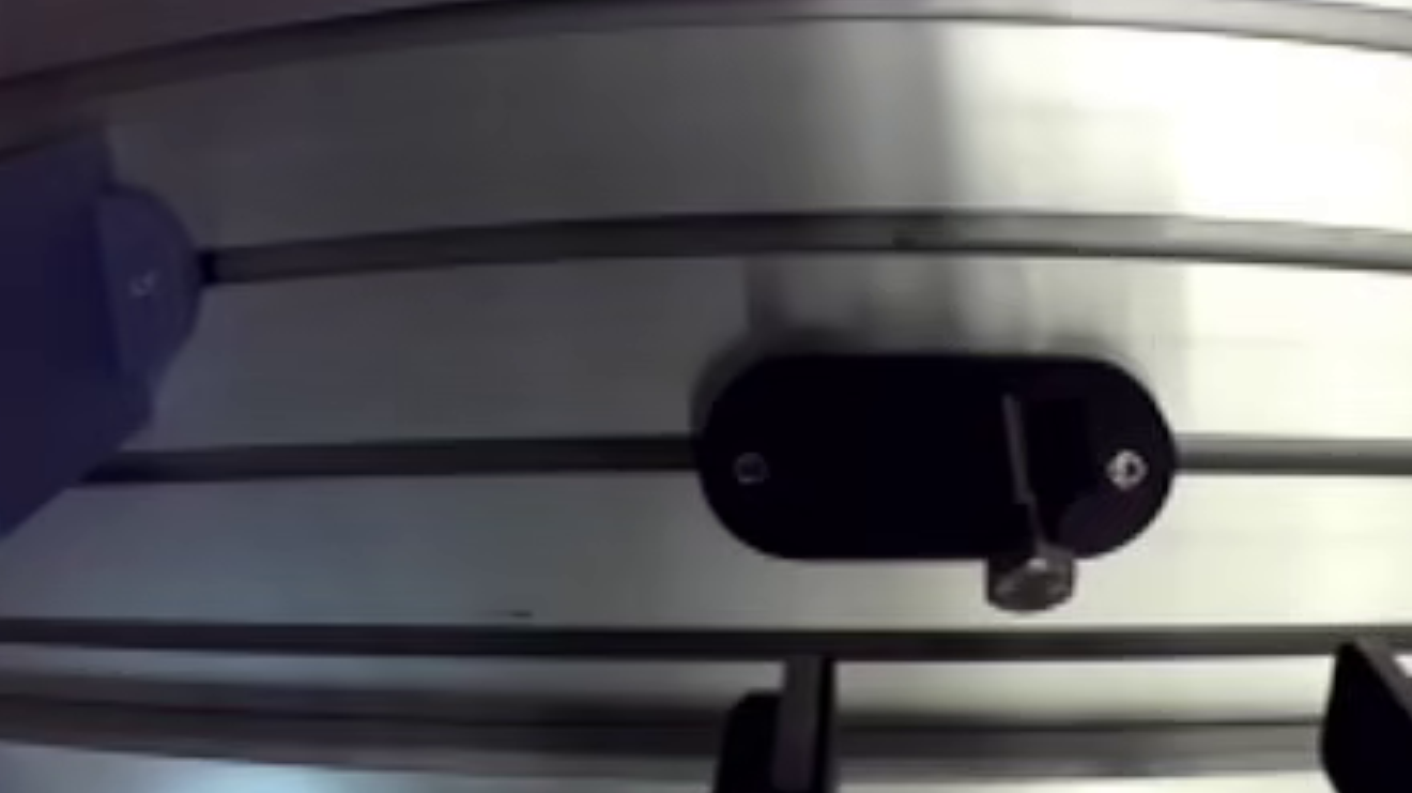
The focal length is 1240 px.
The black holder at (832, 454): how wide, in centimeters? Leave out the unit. 4.5
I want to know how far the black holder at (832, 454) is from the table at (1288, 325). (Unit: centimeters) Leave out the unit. 10.5
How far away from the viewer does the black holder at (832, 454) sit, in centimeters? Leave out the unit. 26.0
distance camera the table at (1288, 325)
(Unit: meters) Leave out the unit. 0.260
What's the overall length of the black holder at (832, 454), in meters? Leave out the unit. 0.103
